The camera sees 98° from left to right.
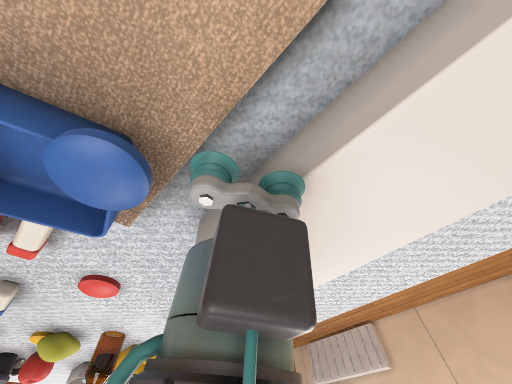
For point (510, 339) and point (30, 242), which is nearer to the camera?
point (30, 242)

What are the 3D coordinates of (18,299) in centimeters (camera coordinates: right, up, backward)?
(-38.9, -17.6, -36.4)

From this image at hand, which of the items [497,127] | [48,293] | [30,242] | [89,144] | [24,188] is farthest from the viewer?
[48,293]

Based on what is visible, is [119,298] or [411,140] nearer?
[411,140]

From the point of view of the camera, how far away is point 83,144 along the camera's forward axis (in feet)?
0.382

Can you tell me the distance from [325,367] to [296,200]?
12.562ft

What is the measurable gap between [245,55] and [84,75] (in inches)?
3.90

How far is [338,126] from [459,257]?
356 millimetres

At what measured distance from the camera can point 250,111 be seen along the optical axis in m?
0.184

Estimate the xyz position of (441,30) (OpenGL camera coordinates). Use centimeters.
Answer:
(10.9, 9.5, -13.1)

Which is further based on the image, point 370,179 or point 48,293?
point 48,293

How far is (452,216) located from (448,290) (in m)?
3.251

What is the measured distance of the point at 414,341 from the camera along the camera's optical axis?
8.512ft

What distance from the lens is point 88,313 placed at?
0.410 m

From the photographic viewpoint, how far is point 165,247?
295 mm

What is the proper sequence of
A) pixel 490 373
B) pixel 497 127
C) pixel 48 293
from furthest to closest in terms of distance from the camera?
pixel 490 373 → pixel 48 293 → pixel 497 127

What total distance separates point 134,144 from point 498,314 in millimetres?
3506

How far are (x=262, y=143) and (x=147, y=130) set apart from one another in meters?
0.094

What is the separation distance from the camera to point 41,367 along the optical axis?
0.494m

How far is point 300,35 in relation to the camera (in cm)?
15.2

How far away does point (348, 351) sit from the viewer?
113.63 inches

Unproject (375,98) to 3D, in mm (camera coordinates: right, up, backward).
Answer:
(77, 60, -143)

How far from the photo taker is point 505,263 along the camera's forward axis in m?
2.178
